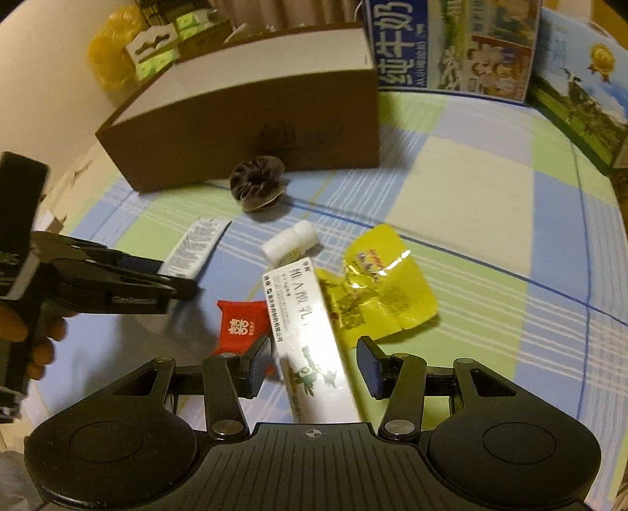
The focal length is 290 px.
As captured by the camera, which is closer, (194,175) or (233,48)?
(194,175)

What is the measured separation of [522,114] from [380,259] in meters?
0.411

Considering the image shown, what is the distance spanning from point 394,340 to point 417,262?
0.237 ft

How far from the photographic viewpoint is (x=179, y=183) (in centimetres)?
34.8

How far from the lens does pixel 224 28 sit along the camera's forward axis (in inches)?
38.75

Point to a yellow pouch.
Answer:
(385,291)

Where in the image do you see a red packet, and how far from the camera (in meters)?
(241, 324), 0.206 meters

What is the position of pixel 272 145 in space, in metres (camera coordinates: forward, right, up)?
(0.290, -0.043, 0.134)

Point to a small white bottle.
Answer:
[291, 244]

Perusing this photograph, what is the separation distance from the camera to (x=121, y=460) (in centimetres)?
3.9

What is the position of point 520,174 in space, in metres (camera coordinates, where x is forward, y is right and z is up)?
(0.273, 0.248, 0.116)

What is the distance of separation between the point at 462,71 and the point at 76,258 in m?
0.535

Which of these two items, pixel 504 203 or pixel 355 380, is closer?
pixel 355 380

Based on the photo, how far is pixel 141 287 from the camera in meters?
0.159

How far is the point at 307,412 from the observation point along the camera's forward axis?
0.161m

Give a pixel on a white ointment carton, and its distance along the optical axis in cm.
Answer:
(310,334), 18.4 cm

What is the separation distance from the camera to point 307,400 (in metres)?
0.165

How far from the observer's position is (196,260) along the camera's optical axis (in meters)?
0.268

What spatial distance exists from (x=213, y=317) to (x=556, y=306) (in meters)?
0.304

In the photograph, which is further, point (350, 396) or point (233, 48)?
point (233, 48)

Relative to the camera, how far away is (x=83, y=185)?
100.7 centimetres
